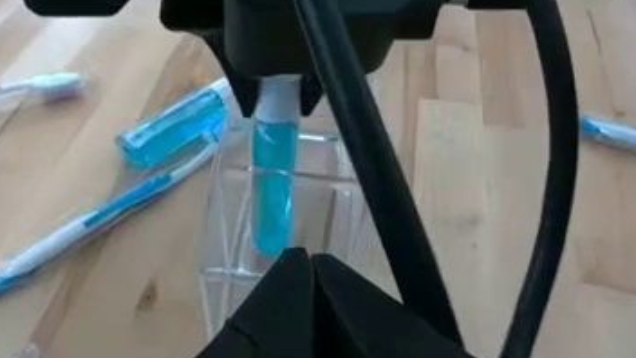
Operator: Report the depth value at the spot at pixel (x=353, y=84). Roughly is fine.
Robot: 4 in or so.
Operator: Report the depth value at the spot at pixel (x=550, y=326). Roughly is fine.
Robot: 12 in or so.
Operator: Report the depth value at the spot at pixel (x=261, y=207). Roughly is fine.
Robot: 11 in or so.
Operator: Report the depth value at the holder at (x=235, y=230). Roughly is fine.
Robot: 13 in or so.
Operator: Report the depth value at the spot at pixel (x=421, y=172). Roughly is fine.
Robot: 14 in or so.
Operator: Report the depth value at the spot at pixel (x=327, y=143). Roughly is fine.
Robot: 15 in or so.
